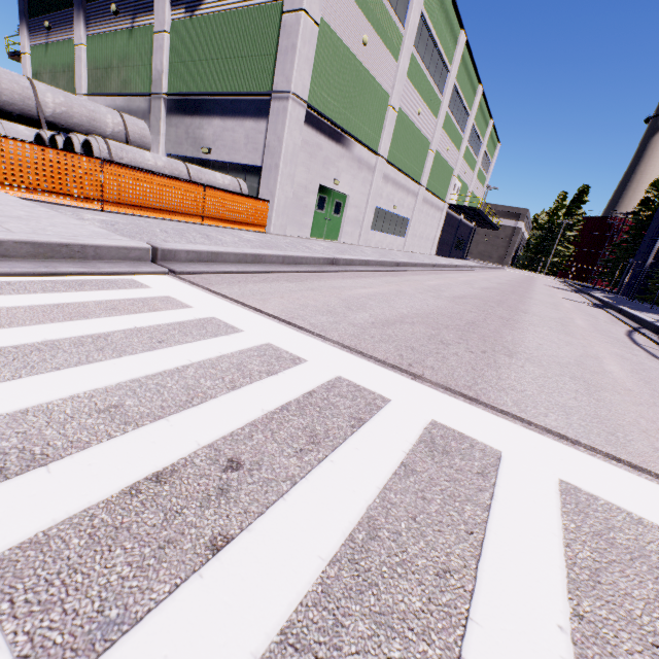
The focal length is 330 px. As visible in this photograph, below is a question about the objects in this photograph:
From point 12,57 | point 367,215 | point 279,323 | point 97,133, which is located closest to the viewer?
point 279,323

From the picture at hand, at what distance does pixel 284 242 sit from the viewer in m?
12.4

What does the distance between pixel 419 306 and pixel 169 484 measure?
5.10 meters

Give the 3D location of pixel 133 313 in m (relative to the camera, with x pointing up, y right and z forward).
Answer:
(0.13, -1.63, 2.74)

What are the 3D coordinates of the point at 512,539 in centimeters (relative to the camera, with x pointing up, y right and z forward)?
(-84, 73, 131)

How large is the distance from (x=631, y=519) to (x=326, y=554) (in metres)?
1.54

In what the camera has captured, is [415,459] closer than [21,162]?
Yes

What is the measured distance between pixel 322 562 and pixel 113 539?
65 centimetres

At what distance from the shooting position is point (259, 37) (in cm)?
1267

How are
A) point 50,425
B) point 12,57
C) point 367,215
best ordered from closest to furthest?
point 50,425, point 367,215, point 12,57

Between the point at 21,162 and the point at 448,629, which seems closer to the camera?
the point at 448,629

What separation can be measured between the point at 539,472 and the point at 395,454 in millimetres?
816

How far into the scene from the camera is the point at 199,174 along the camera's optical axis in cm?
1166

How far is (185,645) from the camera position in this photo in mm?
800

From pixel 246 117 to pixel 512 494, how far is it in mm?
15935

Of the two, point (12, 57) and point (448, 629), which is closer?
point (448, 629)

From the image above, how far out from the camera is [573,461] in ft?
6.41

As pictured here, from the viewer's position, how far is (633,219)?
41.0 meters

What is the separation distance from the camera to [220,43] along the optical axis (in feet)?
45.0

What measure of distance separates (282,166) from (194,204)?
421 centimetres

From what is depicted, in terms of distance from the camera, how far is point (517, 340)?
4.77m

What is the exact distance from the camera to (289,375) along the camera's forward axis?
89.0 inches

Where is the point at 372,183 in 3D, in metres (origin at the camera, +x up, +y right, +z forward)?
(8.50, 2.49, 19.22)
